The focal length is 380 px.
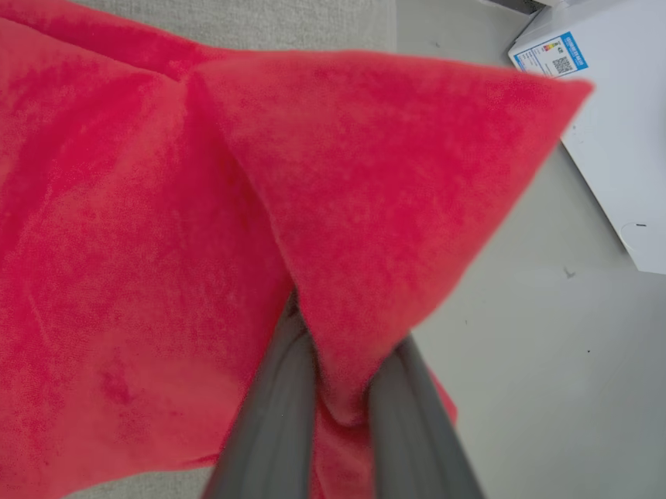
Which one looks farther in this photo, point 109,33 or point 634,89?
point 634,89

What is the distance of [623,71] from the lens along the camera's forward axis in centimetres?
54.1

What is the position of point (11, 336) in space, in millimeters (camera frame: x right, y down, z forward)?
(-109, 30, 126)

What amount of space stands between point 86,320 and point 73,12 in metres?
0.110

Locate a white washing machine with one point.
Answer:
(632, 170)

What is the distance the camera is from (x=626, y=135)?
1.984 ft

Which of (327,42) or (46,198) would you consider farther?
(327,42)

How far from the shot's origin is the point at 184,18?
150 millimetres

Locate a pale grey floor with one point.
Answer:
(538,363)

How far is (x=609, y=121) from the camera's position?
0.611m

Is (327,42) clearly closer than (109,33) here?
No

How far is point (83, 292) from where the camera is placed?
0.132 metres

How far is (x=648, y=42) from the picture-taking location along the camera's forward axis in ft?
1.611

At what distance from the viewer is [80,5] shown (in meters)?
0.130

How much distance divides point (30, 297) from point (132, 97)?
3.08 inches

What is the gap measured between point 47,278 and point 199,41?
109mm

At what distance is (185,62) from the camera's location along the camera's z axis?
5.64 inches

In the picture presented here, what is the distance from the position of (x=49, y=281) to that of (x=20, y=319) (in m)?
0.016

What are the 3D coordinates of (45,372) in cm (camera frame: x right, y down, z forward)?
(-10.0, 4.3, 13.0)

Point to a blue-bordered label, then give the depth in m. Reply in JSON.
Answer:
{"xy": [551, 53], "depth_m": 0.597}
